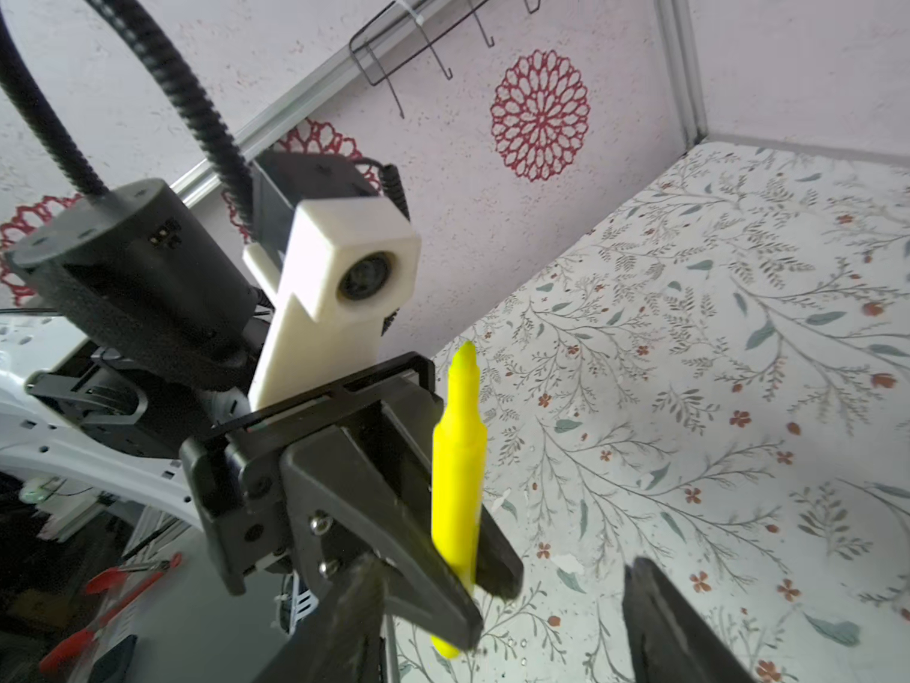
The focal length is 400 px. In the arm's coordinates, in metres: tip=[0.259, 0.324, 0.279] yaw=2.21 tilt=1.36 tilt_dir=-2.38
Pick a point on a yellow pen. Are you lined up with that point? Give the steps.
Yellow pen: pixel (462, 434)
Going straight down, the gripper lands: below the picture
Gap right in the picture ≈ -0.002 m
Gap up in the picture ≈ 0.028 m
Picture right, in the arm's axes = (cos(yaw), sin(yaw)) = (cos(2.21), sin(2.21)) = (-0.597, 0.803)
Picture up, in the arm's axes = (-sin(yaw), cos(yaw)) = (-0.803, -0.597)
Move = gap right · picture right + gap up · picture up = -0.002 · (-0.597, 0.803) + 0.028 · (-0.803, -0.597) = (-0.021, -0.018) m
Goal = tip + move = (0.259, 0.324) + (-0.021, -0.018) = (0.238, 0.306) m
Distance to move = √((-0.021)² + (-0.018)²) = 0.028 m
Lined up (within 0.02 m)? 0.028 ≥ 0.02, so no
